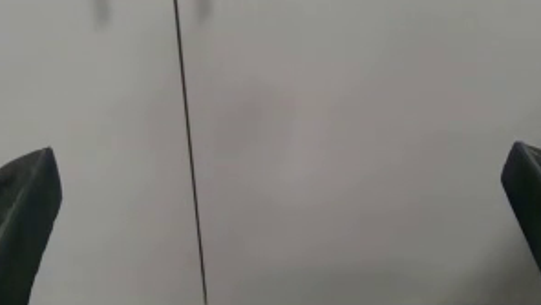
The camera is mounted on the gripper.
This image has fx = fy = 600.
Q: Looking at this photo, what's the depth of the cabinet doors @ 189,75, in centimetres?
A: 52 centimetres
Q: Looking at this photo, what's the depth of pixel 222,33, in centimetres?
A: 50 centimetres
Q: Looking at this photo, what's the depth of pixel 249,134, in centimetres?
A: 57 centimetres
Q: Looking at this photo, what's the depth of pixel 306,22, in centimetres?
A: 50 centimetres
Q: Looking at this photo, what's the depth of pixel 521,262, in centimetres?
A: 73 centimetres
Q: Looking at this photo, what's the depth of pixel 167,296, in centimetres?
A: 72 centimetres
